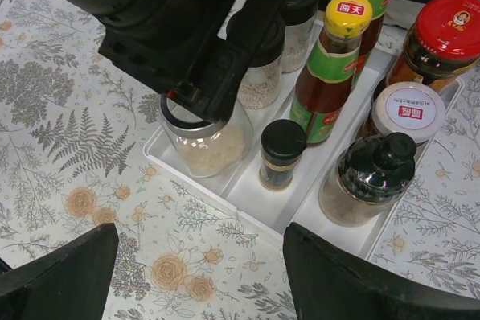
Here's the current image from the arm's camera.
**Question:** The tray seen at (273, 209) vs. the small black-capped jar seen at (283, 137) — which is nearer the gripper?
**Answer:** the small black-capped jar

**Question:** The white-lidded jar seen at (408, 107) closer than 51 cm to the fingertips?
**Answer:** yes

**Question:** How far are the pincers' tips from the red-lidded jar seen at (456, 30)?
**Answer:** about 30.7 cm

